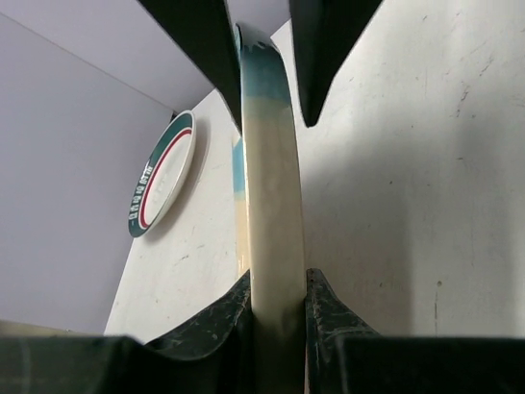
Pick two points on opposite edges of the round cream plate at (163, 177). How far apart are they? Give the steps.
True size ≈ 19.3 cm
Edge pixels: (133, 236), (193, 116)
Size in pixels = √((193 - 133)² + (236 - 116)²) = 134 px
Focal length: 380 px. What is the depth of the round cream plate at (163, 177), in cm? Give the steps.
Distance from the camera = focal length × true size / size in pixels = 380 × 19.3 / 134 = 54.7 cm
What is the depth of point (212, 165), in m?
0.461
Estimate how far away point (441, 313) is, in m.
0.176
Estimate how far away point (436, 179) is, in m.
0.204
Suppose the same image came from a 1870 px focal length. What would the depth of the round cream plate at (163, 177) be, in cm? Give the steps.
Distance from the camera = focal length × true size / size in pixels = 1870 × 19.3 / 134 = 269.3 cm
